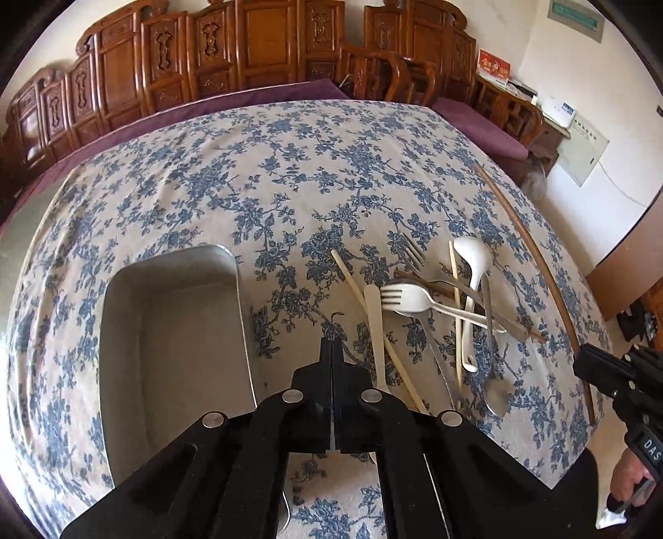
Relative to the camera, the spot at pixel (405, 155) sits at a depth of 37.2 centimeters.
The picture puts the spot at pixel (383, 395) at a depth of 8.1 centimeters.
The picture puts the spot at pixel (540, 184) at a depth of 116.4 centimeters.
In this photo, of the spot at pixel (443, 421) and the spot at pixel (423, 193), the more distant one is the spot at pixel (423, 193).
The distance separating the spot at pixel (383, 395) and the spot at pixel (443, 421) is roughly 2.4 centimeters.
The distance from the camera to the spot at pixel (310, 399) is 8.2 centimeters.
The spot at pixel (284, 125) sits 39.7 centimeters from the camera.
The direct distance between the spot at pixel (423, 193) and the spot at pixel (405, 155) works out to 9.9 centimeters.
